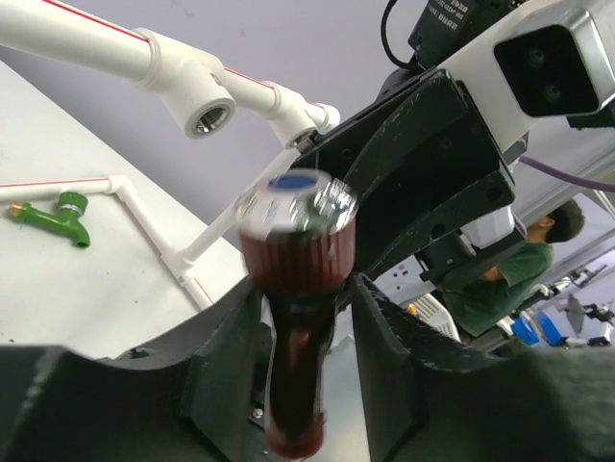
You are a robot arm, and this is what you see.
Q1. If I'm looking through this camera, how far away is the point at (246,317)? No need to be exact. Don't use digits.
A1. eleven centimetres

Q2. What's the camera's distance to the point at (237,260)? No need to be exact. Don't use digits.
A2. eighty-three centimetres

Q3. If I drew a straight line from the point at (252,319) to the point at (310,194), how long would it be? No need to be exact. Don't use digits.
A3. four centimetres

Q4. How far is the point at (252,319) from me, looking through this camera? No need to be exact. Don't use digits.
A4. twelve centimetres

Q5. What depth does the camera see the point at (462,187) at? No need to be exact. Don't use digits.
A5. twenty centimetres

